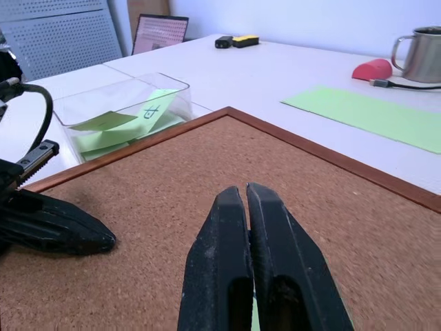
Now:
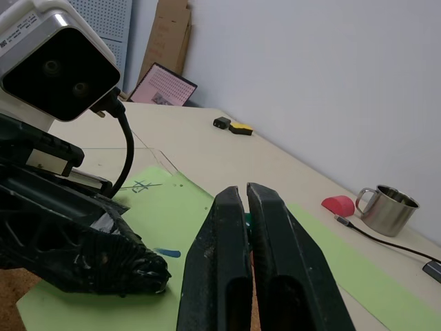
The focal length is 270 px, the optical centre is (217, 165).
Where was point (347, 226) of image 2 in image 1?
[388, 87]
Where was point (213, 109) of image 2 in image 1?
[212, 35]
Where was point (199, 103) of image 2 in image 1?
[196, 35]
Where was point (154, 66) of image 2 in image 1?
[141, 18]
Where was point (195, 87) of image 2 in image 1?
[187, 21]
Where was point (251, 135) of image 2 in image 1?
[259, 43]
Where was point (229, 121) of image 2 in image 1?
[230, 37]
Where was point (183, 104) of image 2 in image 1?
[181, 41]
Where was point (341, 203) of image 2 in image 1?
[374, 66]
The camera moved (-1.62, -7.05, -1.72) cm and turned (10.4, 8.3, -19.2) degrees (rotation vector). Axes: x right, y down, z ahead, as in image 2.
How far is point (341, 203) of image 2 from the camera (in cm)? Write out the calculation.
Same point in image 1: (374, 66)
Lens distortion: small
Without the rotation = (374, 66) rotated by (-10.4, -8.3, 19.2) degrees = (335, 167)
Shift in y = 167 - 203 = -36 px
Pixels from centre = 167 - 165 = 2 px
Depth = (focal length × move down - pixels from centre × move ahead) / shift = (270 × (-7.05) - 2 × (-1.72)) / (-36) = (-1903.5 - (-3.44)) / (-36) = -1900.06 / (-36) = 52.8 cm
